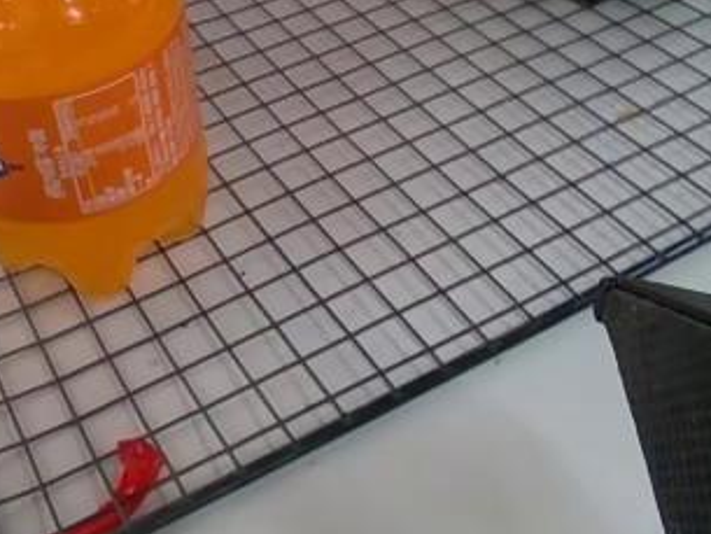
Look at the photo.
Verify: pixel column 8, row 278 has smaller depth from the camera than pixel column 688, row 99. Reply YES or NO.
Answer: YES
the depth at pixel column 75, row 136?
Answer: 19.0 cm
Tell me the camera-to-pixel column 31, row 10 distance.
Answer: 17.0 cm
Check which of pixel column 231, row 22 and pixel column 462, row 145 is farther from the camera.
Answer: pixel column 231, row 22
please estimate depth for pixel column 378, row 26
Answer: 30.3 cm
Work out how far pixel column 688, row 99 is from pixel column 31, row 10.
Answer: 18.8 cm
